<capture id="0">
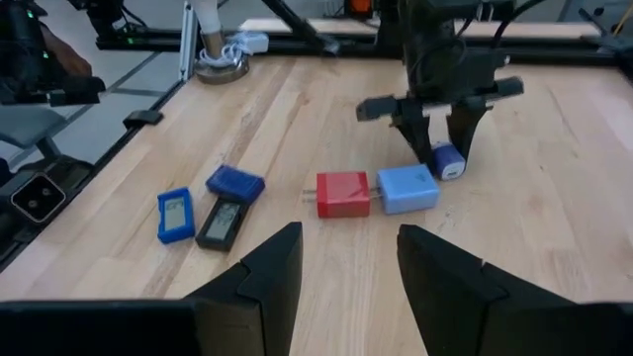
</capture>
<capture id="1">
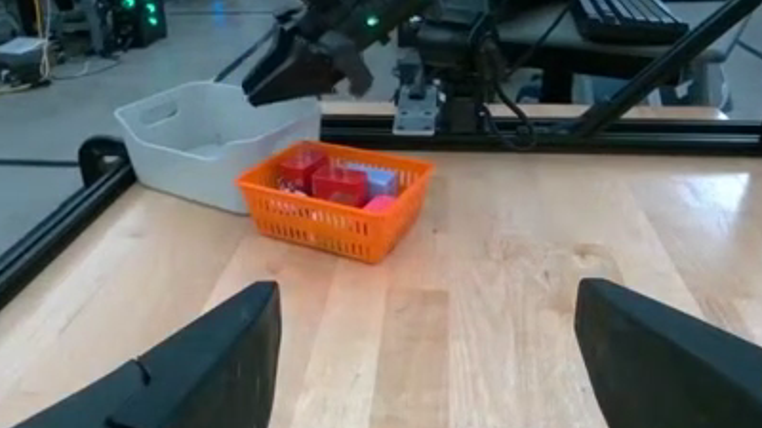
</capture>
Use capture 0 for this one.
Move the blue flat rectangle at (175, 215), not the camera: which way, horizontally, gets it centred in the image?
Right
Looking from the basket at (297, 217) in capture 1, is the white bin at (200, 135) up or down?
Up
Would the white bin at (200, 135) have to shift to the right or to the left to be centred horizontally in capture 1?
Right
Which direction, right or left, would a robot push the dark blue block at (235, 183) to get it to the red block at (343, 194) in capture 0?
Right
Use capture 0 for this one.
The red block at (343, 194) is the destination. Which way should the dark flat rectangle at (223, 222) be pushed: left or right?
Right
